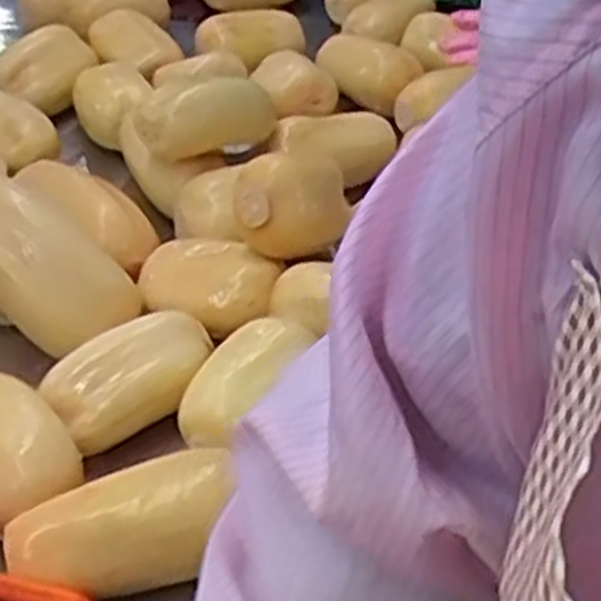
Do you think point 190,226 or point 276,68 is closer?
point 190,226

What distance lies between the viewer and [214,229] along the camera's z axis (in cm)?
80.1

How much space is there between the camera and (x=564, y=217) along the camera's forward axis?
0.27 m

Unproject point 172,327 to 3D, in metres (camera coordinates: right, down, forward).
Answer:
(-0.093, 0.019, 0.713)

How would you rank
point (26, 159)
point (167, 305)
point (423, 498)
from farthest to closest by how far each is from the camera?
point (26, 159) → point (167, 305) → point (423, 498)

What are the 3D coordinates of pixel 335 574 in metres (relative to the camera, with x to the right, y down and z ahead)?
(0.014, 0.109, 0.400)

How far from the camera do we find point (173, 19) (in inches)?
45.06

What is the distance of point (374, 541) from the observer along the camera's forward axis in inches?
14.53

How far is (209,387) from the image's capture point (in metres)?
0.67

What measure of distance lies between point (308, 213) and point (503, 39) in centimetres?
48.2

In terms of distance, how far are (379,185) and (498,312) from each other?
0.09 meters

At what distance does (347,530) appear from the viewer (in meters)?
0.37

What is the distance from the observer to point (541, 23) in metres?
0.25

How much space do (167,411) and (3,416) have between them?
0.363 ft

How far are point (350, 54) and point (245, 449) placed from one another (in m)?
0.65

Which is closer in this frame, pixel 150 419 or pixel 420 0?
pixel 150 419

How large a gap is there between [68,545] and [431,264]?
322mm

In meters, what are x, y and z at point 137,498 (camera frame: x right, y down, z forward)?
(-0.097, 0.117, 0.597)

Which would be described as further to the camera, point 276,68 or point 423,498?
point 276,68

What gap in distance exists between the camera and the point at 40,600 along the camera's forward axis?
1.821ft

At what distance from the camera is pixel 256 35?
3.315ft

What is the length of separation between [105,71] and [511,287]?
74.9cm

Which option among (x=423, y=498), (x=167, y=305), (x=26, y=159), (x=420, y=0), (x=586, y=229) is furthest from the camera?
(x=420, y=0)
